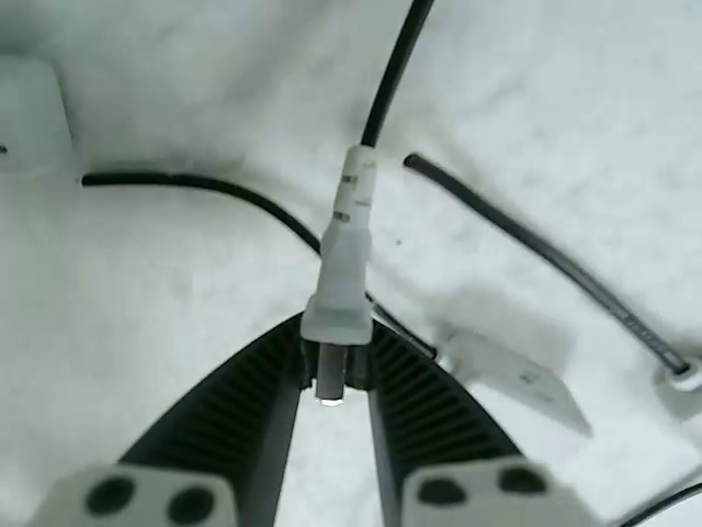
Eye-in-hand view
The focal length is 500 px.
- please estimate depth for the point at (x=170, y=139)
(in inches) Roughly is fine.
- Approx. 6 inches
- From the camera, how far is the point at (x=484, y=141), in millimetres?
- Approx. 151 millimetres
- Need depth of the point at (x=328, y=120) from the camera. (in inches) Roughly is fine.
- Approx. 6 inches
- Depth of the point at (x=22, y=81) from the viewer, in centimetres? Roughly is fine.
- Approx. 14 centimetres
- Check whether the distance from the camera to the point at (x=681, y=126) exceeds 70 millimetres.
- Yes
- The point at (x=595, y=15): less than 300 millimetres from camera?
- Yes
